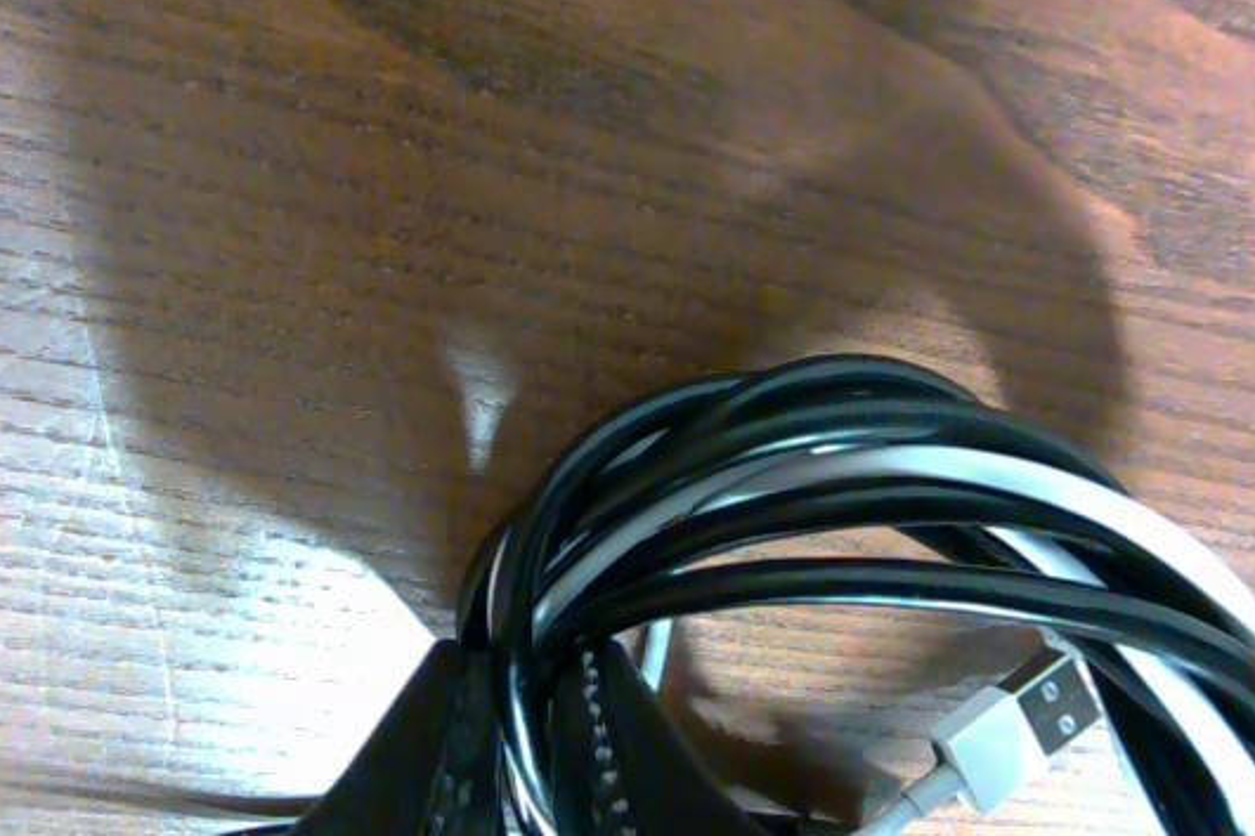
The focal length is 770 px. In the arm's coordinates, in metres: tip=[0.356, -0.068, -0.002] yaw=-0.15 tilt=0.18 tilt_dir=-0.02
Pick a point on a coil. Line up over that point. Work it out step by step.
Coil: pixel (830, 492)
Where the gripper would land: (521, 683)
Gap right in the picture ≈ 0.029 m
Gap up in the picture ≈ 0.031 m
Picture right, in the arm's axes = (cos(yaw), sin(yaw)) = (cos(-0.15), sin(-0.15)) = (0.989, -0.149)
Picture up, in the arm's axes = (-sin(yaw), cos(yaw)) = (0.149, 0.989)
Move = gap right × picture right + gap up × picture up = 0.029 × (0.989, -0.149) + 0.031 × (0.149, 0.989) = (0.033, 0.026) m
New position = tip + move = (0.356, -0.068) + (0.033, 0.026) = (0.389, -0.042) m
Length of the move = √(0.033² + 0.026²) = 0.042 m
Lined up before moving (within 0.02 m)? 0.042 ≥ 0.02, so no
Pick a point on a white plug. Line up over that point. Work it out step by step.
White plug: pixel (1008, 733)
Where the gripper would land: (521, 683)
Gap right in the picture ≈ 0.072 m
Gap up in the picture ≈ -0.019 m
Picture right, in the arm's axes = (cos(yaw), sin(yaw)) = (cos(-0.15), sin(-0.15)) = (0.989, -0.149)
Picture up, in the arm's axes = (-sin(yaw), cos(yaw)) = (0.149, 0.989)
Move = gap right × picture right + gap up × picture up = 0.072 × (0.989, -0.149) + (-0.019) × (0.149, 0.989) = (0.068, -0.030) m
New position = tip + move = (0.356, -0.068) + (0.068, -0.030) = (0.424, -0.098) m
Length of the move = √(0.068² + (-0.030)²) = 0.074 m
Lined up before moving (within 0.02 m)? 0.074 ≥ 0.02, so no
